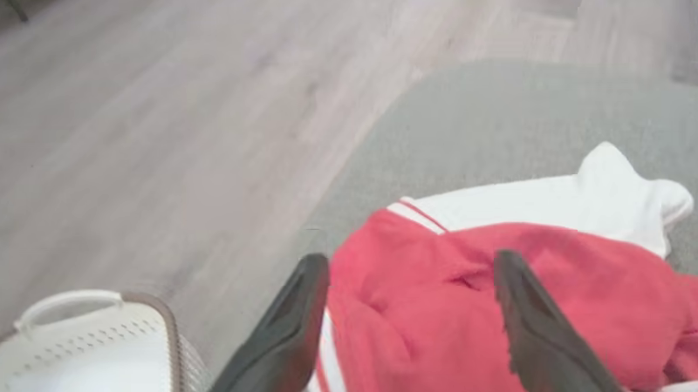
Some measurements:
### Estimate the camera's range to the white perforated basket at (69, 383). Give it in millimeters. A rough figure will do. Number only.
523

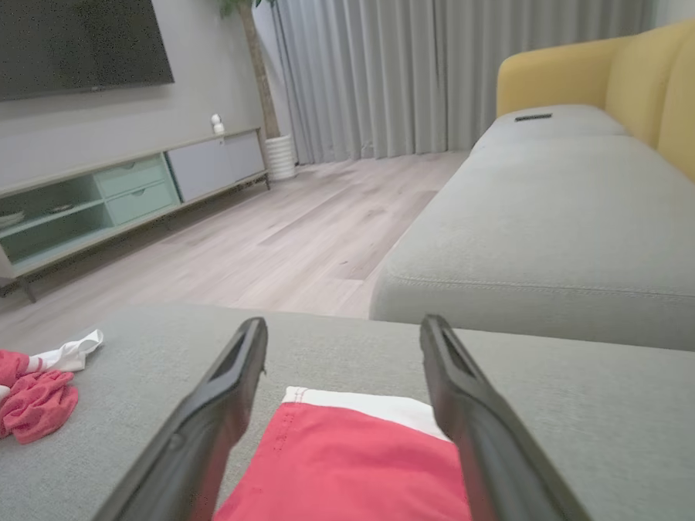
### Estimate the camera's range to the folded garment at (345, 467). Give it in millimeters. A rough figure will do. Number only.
198

